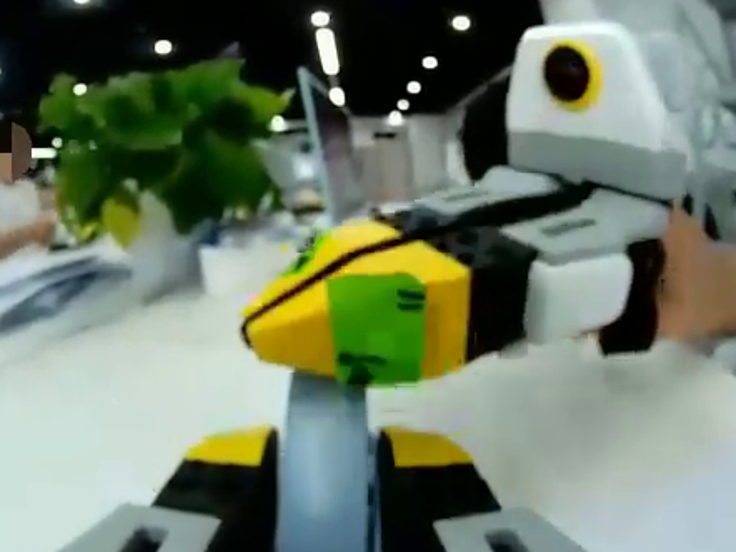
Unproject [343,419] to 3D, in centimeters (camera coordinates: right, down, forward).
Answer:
(-0.5, 3.3, 7.6)

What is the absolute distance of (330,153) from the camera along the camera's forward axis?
1.595 ft

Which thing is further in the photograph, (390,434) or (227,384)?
(227,384)

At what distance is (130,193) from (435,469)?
0.36 metres

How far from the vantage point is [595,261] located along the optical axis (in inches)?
2.70

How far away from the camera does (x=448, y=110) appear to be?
568.9cm

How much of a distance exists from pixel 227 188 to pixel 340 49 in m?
4.76

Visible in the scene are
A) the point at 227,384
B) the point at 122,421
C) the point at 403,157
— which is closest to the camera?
the point at 122,421

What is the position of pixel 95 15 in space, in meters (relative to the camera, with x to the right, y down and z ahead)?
(-2.656, -2.599, 1.982)

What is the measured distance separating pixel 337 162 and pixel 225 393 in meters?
0.42

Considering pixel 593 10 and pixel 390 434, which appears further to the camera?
pixel 593 10

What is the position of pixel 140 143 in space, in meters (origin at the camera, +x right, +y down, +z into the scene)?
(-0.183, -0.107, 0.231)

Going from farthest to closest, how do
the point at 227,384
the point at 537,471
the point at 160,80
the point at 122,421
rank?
the point at 160,80 > the point at 227,384 > the point at 122,421 > the point at 537,471

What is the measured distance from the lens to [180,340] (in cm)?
22.9

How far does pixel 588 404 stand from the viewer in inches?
5.70

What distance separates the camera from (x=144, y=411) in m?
0.14

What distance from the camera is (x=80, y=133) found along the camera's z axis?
243 millimetres

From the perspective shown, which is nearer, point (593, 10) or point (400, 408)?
point (400, 408)

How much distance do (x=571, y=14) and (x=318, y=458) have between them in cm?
311.2

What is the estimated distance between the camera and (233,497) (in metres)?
0.07

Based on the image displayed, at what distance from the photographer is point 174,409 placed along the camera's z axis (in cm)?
15.0

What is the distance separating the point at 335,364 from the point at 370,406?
10.1cm

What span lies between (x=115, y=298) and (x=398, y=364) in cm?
35.9
